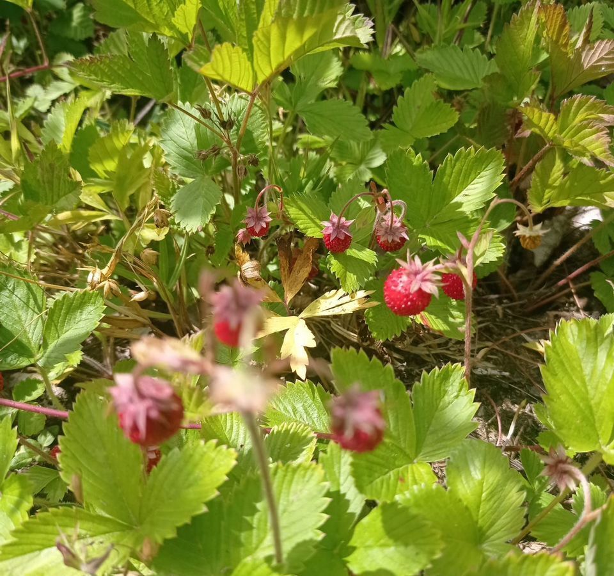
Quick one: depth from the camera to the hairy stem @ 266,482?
About 145 mm.
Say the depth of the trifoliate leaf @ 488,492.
About 188 mm.
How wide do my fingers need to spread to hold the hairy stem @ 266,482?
About 2 mm.
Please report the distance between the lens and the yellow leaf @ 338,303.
About 242 mm.
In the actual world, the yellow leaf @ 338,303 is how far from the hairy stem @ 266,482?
About 103 mm.
